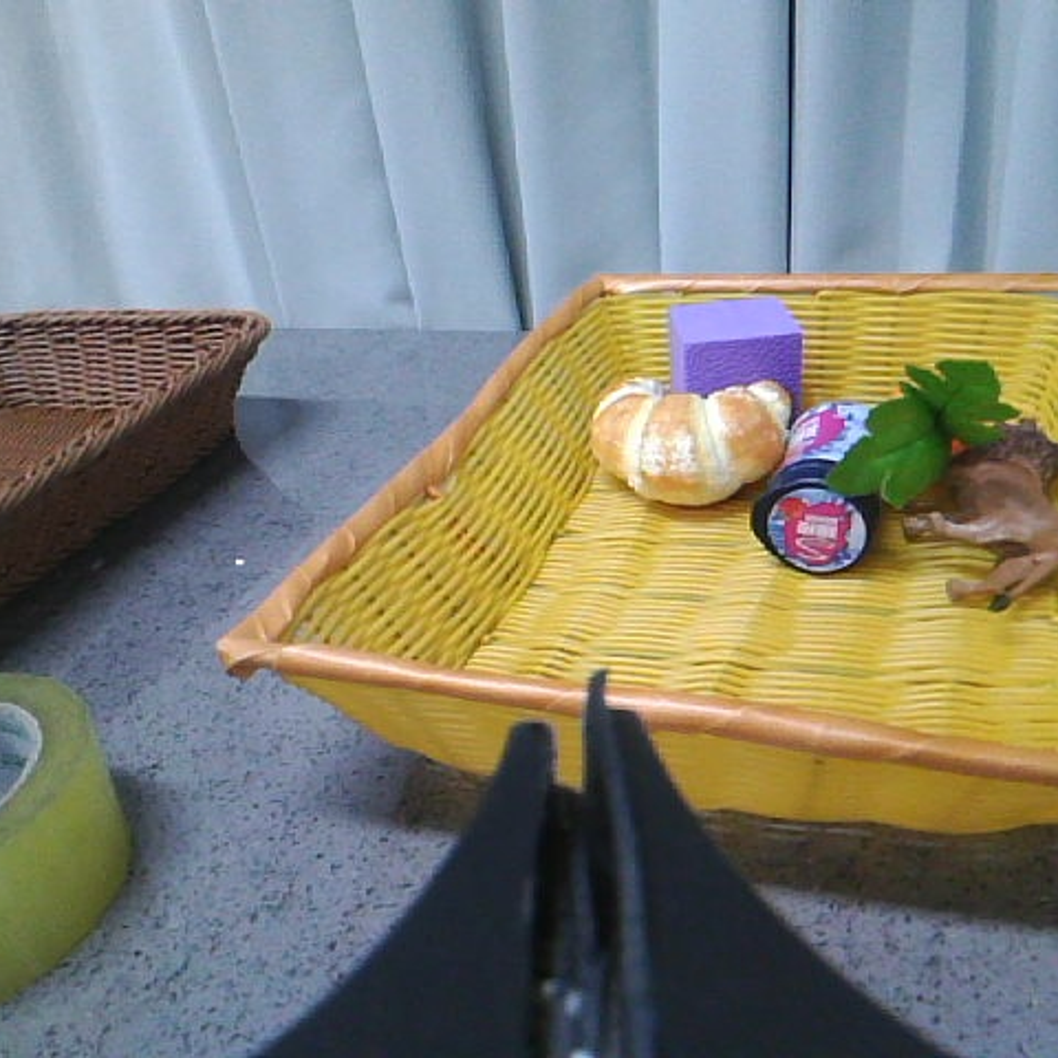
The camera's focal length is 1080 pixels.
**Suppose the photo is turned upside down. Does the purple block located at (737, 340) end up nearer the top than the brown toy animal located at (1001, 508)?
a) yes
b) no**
b)

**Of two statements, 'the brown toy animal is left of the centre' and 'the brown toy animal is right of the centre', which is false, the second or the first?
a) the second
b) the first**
b)

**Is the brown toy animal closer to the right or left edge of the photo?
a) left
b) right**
b)

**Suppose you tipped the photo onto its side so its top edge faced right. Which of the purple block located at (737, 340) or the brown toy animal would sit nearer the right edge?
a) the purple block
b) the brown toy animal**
a)

